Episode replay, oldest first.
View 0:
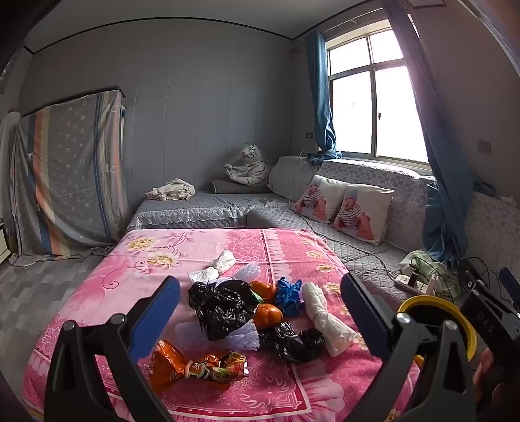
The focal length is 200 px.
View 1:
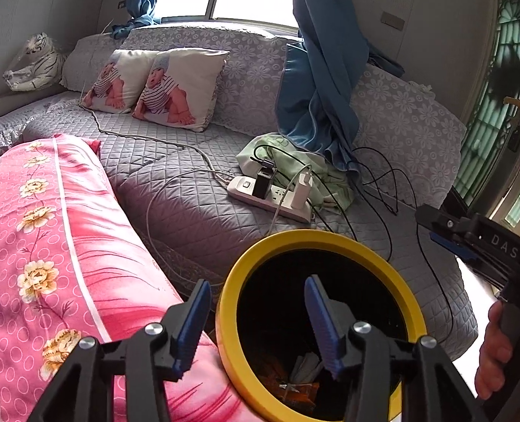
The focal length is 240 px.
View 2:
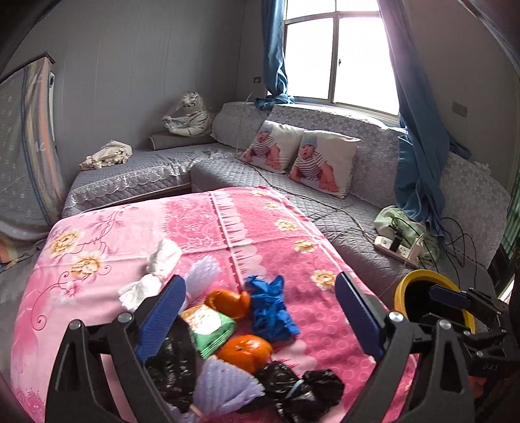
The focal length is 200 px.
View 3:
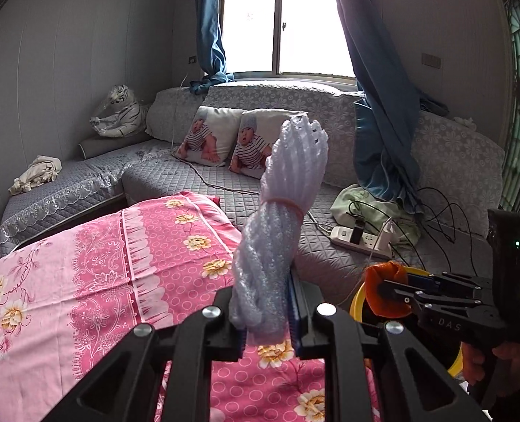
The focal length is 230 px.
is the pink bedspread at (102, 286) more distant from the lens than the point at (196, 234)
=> No
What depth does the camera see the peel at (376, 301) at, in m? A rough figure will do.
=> 0.20
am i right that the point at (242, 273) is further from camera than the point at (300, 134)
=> No
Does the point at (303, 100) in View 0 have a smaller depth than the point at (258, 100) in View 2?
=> No
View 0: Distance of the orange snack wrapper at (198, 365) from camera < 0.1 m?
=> No
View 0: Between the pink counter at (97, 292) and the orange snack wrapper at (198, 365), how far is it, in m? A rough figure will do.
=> 0.34
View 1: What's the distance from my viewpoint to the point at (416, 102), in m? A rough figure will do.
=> 0.73
